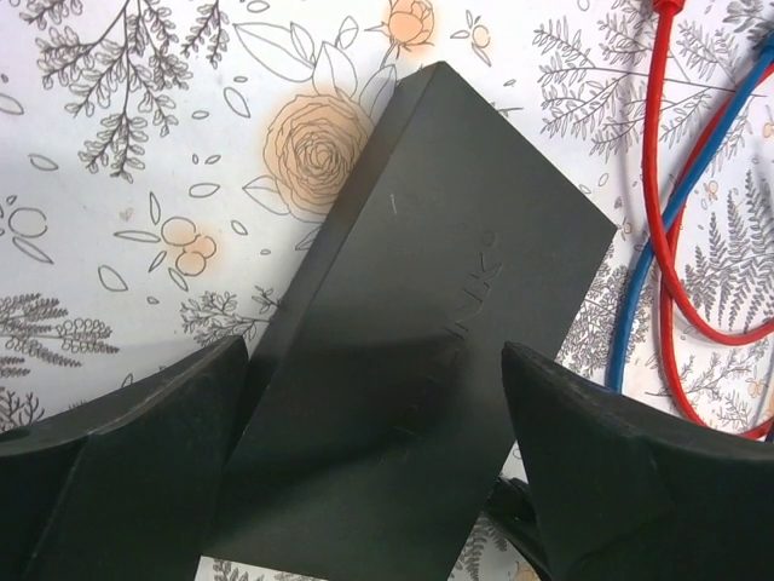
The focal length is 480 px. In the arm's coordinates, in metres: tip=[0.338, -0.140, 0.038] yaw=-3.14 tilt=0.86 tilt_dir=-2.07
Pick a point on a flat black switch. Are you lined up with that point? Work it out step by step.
Flat black switch: at (423, 303)
Going straight down, the gripper lands at: (373, 352)
Offset right in the image ≈ 0.015 m
Offset up in the image ≈ 0.015 m
Image right, in the arm's axes = (cos(yaw), sin(yaw)) = (cos(-3.14), sin(-3.14)) = (-1.000, -0.002)
Image up, in the arm's axes = (-sin(yaw), cos(yaw)) = (0.002, -1.000)
Move = offset right * image right + offset up * image up = 0.015 * (-1.000, -0.002) + 0.015 * (0.002, -1.000) = (-0.015, -0.015) m
Target = tip + move = (0.338, -0.140) + (-0.015, -0.015) = (0.323, -0.155) m
Length of the move = sqrt((-0.015)^2 + (-0.015)^2) = 0.021 m
Lined up (within 0.02 m)? 0.021 >= 0.02, so no
